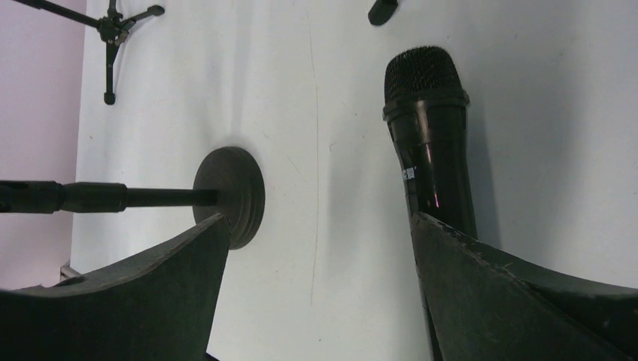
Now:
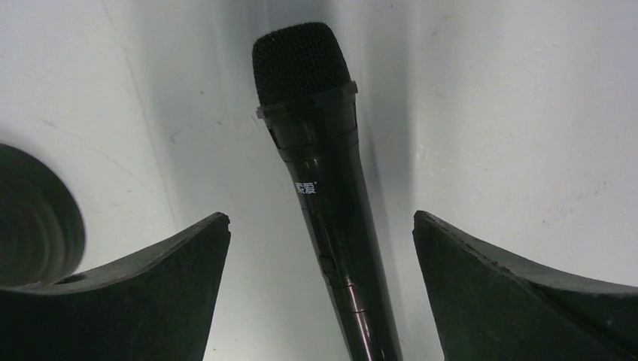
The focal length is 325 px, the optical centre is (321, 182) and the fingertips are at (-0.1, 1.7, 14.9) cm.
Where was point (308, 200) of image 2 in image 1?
[410, 186]
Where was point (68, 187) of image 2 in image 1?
[263, 179]
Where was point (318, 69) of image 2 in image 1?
[427, 76]
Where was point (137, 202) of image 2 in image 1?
[298, 194]
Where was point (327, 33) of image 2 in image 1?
[440, 53]
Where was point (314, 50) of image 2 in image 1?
[425, 65]
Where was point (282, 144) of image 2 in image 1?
[395, 138]
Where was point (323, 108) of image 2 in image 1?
[426, 103]
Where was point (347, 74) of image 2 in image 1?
[456, 84]
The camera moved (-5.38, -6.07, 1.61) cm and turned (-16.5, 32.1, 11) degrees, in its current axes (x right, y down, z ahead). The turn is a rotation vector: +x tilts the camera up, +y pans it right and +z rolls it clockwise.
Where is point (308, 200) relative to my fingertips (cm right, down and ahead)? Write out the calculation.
In image 1: (410, 186)
Lens distortion: small
With the camera's turn undone = (410, 186) rotated by (16.5, -32.1, -11) degrees = (212, 88)
Shift in y = 88 − 200 = -112 px
Pixels from centre = 88 − 182 = -94 px
Depth = (focal length × move down − pixels from centre × move ahead) ÷ shift = (325 × (-6.07) − (-94) × 1.61) ÷ (-112) = (-1972.75 − (-151.34)) ÷ (-112) = -1821.41 ÷ (-112) = 16.3 cm
Right of the camera = (x − centre x) × depth ÷ focal length = (308 − 321) × 16.3 ÷ 325 = -0.7 cm
Down from the camera = (y − centre y) × depth ÷ focal length = (200 − 182) × 16.3 ÷ 325 = 0.9 cm
From the fingertips = (right, down, depth) − fingertips = (-0.7, 0.9, 16.3) − (-0.1, 1.7, 14.9) = (-0.6, -0.8, 1.4) cm
Would closing now pinch that exact spot? maybe
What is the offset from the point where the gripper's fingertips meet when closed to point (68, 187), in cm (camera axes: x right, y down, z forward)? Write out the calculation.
In image 1: (263, 179)
Lens distortion: small
With the camera's turn undone = (263, 179) rotated by (16.5, -32.1, -11) degrees = (6, 101)
Shift in y = 101 − 187 = -86 px
Pixels from centre = 101 − 182 = -81 px
Depth = (focal length × move down − pixels from centre × move ahead) ÷ shift = (325 × (-6.07) − (-81) × 1.61) ÷ (-86) = (-1972.75 − (-130.41)) ÷ (-86) = -1842.34 ÷ (-86) = 21.4 cm
Right of the camera ≈ -17.0 cm
Down from the camera ≈ 0.4 cm
From the fingertips = (right, down, depth) − fingertips = (-17.0, 0.4, 21.4) − (-0.1, 1.7, 14.9) = (-16.9, -1.3, 6.5) cm
Would closing now pinch that exact spot? no
